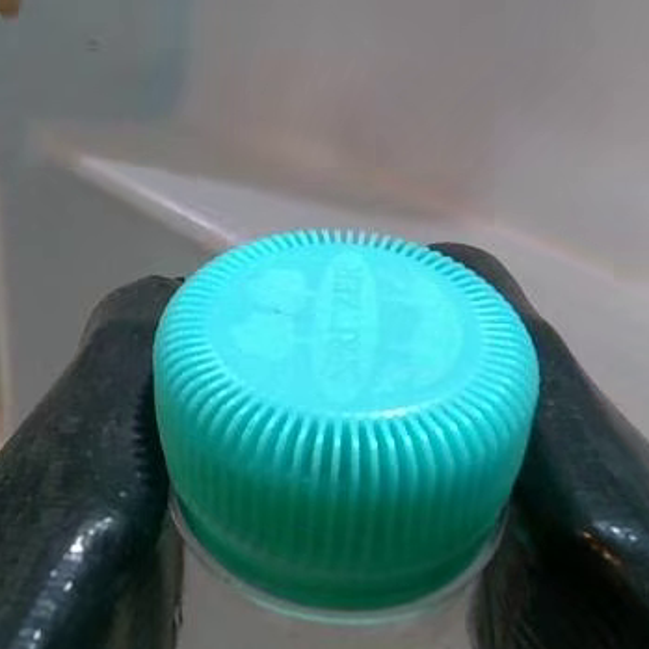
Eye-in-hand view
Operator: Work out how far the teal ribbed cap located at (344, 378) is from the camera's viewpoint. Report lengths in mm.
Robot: 59 mm.
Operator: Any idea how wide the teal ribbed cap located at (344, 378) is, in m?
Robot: 0.030 m.
